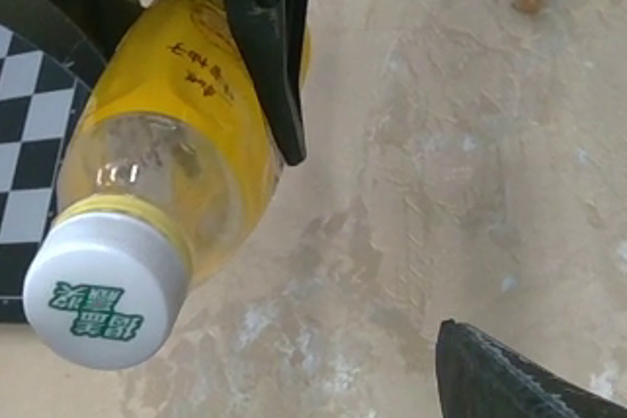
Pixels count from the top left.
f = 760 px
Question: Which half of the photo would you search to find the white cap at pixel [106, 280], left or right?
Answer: left

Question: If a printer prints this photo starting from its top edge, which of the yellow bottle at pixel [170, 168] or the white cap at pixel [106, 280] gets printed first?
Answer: the yellow bottle

